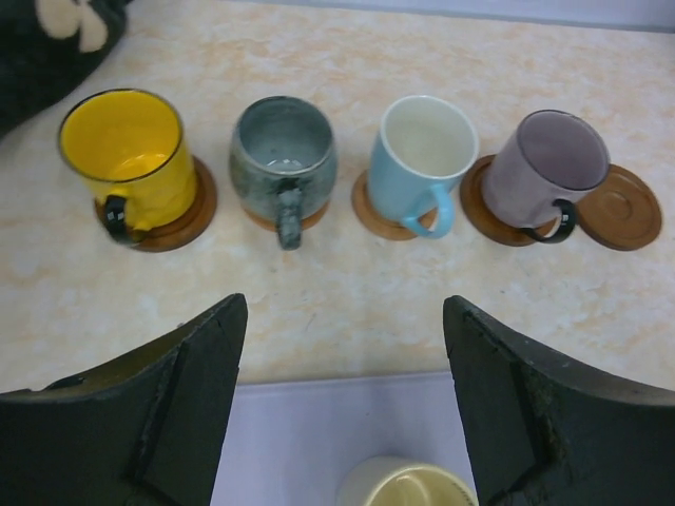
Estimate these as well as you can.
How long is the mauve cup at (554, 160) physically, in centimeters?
11.6 centimeters
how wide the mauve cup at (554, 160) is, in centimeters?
8.2 centimeters
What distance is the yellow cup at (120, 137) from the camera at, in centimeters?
34.3 centimeters
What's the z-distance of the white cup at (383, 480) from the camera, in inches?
9.4 inches
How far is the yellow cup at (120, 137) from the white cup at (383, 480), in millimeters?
328 millimeters
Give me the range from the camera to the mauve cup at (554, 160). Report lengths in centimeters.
41.6 centimeters
